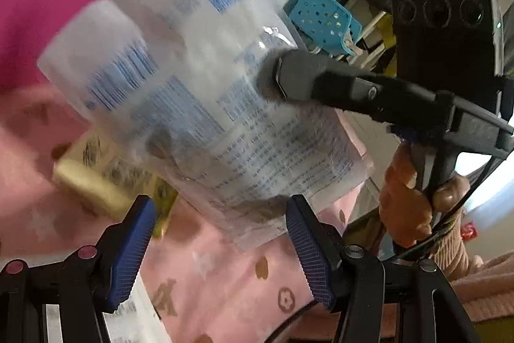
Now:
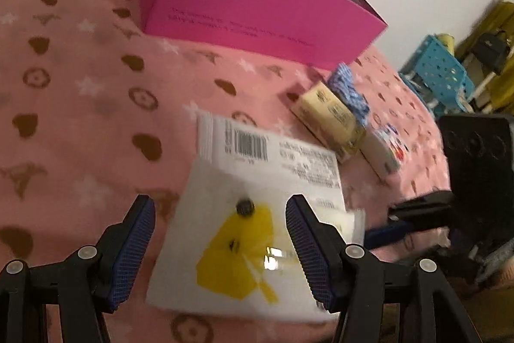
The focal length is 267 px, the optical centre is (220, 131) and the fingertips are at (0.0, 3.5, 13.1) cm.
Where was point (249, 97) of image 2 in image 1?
out of view
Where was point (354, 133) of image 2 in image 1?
[157, 199]
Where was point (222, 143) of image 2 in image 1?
out of view
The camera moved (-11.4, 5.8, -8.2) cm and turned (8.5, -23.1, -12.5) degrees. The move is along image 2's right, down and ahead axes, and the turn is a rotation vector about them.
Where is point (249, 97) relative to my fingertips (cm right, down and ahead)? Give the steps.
Match in image 1: out of view, so can't triangulate
Depth by eye ~ 23.2 cm
Right of the camera = (x - centre x) * depth / focal length = (249 - 220) * 23.2 / 267 = 2.5 cm
Down from the camera = (y - centre y) * depth / focal length = (97 - 131) * 23.2 / 267 = -3.0 cm
From the fingertips = (right, down, depth) - fingertips = (2.5, -3.0, 23.2) - (0.0, 3.5, 13.1) = (2.5, -6.5, 10.1) cm
Is that point where the fingertips would close? no
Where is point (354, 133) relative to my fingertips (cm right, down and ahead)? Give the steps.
Match in image 1: (157, 199)
Lens distortion: too large to triangulate
Depth by eye ~ 23.1 cm
Right of the camera ~ 12.8 cm
Down from the camera ~ 0.2 cm
From the fingertips = (right, down, depth) - fingertips = (12.8, 0.2, 23.1) - (0.0, 3.5, 13.1) = (12.8, -3.3, 10.0) cm
Is that point where the fingertips would close? no
